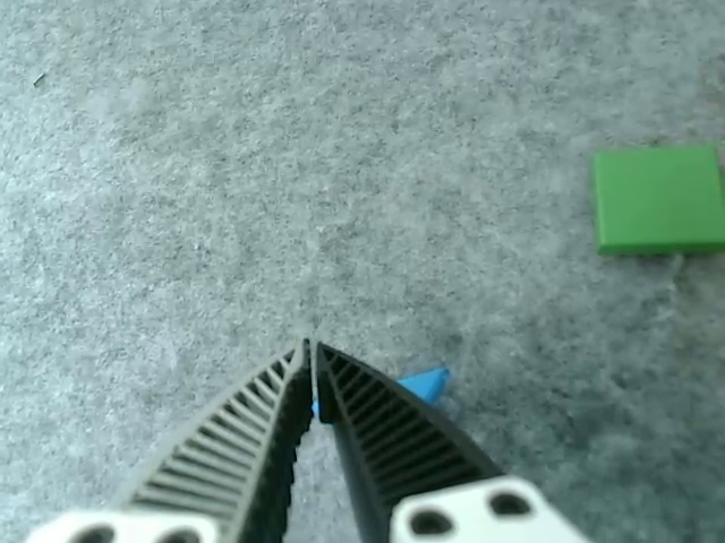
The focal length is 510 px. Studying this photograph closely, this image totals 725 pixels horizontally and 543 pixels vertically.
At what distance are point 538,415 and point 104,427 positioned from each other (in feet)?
0.519

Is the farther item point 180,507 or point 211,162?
point 211,162

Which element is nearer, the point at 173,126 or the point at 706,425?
the point at 706,425

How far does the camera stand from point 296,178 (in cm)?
21.3

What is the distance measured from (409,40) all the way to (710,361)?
0.547ft

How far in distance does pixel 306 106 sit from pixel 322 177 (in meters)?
0.037

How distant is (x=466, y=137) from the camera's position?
198 millimetres

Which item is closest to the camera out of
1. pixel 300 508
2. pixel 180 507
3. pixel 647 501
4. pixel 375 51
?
pixel 180 507

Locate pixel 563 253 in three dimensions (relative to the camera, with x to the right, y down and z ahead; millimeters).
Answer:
(68, -7, 174)

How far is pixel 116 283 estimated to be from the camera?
0.219 m

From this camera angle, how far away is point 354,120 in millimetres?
215

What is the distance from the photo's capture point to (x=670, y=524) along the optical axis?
0.141m

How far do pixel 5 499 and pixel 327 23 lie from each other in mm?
240

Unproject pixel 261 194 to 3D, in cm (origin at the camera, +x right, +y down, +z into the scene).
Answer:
(-4.3, -3.4, 21.5)

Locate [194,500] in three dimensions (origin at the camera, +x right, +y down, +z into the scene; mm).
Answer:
(-27, 36, 81)

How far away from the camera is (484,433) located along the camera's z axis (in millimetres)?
161

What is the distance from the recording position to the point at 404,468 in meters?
0.088

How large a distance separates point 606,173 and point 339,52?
0.128 meters

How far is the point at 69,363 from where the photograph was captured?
0.691 ft

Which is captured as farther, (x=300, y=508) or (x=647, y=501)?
(x=300, y=508)

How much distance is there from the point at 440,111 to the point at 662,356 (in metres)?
0.119

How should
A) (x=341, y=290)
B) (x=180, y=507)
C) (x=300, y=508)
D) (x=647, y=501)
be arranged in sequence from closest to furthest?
1. (x=180, y=507)
2. (x=647, y=501)
3. (x=300, y=508)
4. (x=341, y=290)

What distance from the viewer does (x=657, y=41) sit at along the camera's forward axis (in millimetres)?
190
